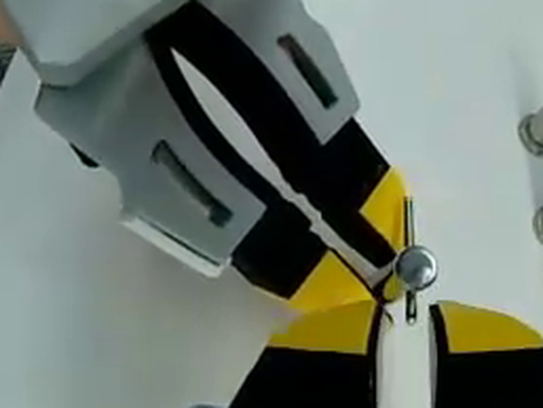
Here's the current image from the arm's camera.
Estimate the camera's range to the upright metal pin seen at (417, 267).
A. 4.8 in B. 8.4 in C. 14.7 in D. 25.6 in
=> A.
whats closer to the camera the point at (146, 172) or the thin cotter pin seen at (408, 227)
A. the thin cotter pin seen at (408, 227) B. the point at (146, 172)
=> B.
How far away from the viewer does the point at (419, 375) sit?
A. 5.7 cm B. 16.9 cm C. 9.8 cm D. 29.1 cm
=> B.
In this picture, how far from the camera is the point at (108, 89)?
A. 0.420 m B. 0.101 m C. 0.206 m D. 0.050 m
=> B.
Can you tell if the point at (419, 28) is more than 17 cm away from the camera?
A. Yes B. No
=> A.
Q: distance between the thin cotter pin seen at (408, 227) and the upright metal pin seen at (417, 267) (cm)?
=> 2.3 cm
